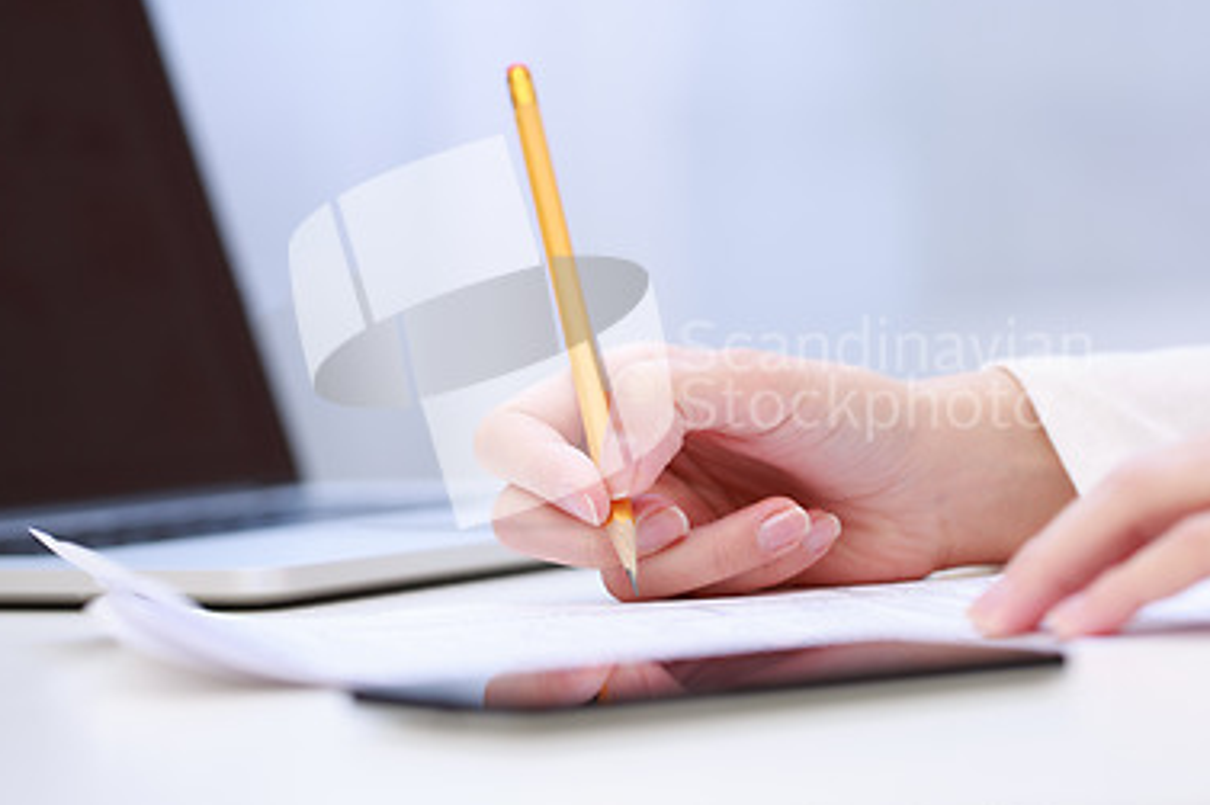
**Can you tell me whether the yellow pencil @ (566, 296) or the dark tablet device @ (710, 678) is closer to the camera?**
The dark tablet device sits closer.

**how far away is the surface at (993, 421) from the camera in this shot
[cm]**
The depth is 71.5 cm.

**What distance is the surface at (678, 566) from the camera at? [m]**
It's 0.644 m away.

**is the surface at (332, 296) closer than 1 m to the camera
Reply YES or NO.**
YES

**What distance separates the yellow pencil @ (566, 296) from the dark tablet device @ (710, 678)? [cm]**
Just about 18.0 cm.

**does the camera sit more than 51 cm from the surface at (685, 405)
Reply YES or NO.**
YES

